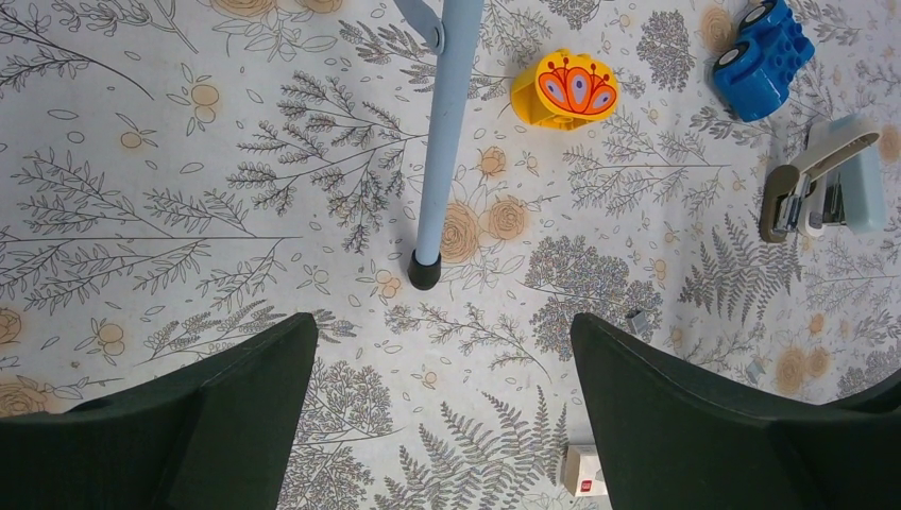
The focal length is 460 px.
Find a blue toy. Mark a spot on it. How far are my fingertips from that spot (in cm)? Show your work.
Where the fingertips would meet: at (445, 317), depth ≈ 14.9 cm
Blue toy: at (755, 68), depth ≈ 34.5 cm
Forward = object depth - fingertip depth = 34.5 - 14.9 = 19.6 cm
Right of the fingertips ≈ 23.4 cm
Down from the fingertips ≈ -16.5 cm
Straight-line distance = √(forward² + right² + down²) = √(19.6² + 23.4² + (-16.5)²) = 34.7 cm
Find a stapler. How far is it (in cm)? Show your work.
Pixel: (817, 197)
Edges: (813, 126), (824, 226)
Span in the image = √((824 - 813)² + (226 - 126)²) = 101 px
Actual span ≈ 9.5 cm
Distance = focal length × actual span / span in the image = 460 × 9.5 / 101 = 43.3 cm
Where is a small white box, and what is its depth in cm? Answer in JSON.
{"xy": [583, 477], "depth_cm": 32.2}
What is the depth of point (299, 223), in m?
0.259
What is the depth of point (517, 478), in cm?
32.1
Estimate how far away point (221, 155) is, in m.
0.243
